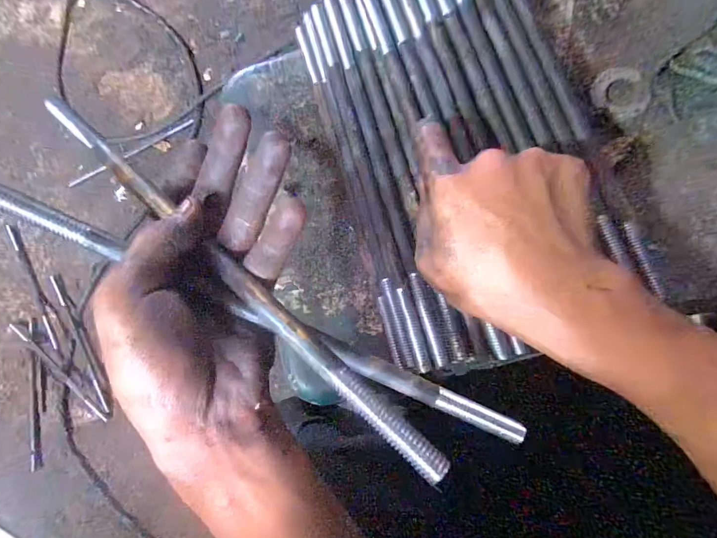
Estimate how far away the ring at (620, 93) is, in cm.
30.3
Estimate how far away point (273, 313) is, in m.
0.19
